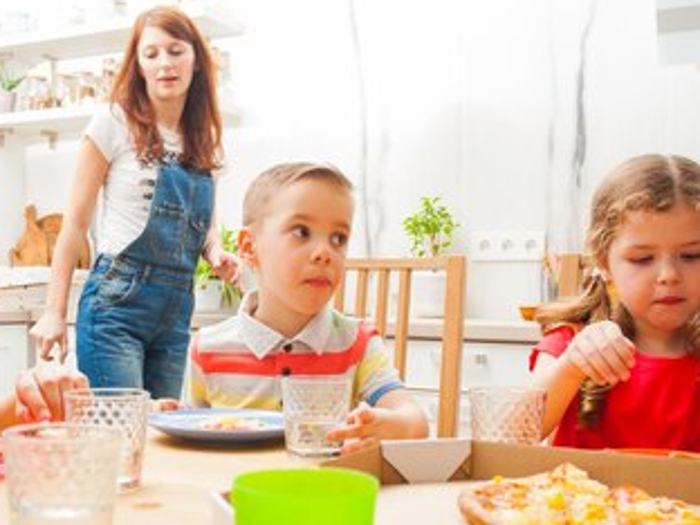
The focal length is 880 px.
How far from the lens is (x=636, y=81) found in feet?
10.8

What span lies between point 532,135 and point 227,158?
52.8 inches

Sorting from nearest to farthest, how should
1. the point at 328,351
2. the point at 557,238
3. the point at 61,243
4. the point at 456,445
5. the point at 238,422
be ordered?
1. the point at 456,445
2. the point at 238,422
3. the point at 328,351
4. the point at 61,243
5. the point at 557,238

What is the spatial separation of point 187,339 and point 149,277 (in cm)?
24

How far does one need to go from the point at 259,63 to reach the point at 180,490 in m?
3.12

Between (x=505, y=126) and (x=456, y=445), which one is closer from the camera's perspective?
(x=456, y=445)

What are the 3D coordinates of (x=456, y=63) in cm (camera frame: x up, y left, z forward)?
(77, -41, 356)

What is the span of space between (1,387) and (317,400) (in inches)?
105

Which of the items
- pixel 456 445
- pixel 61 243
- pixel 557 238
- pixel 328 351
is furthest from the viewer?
pixel 557 238

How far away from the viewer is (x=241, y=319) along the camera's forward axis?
6.14 ft

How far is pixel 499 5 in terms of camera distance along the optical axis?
3496 mm

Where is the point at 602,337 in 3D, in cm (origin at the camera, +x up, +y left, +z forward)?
(-12, -40, 143)

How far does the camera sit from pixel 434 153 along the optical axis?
3576 millimetres

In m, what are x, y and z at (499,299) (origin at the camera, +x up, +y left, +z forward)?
(-0.15, -0.57, 3.44)

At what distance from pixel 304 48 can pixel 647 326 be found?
240 cm

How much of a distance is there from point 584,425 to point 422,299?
1.69 meters

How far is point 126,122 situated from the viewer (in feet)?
8.73

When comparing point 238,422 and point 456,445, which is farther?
point 238,422

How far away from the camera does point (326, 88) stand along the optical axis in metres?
3.77

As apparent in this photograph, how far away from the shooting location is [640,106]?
3.28 meters

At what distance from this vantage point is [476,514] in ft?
2.63

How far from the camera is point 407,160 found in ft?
11.9

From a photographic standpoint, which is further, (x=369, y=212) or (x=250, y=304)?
(x=369, y=212)
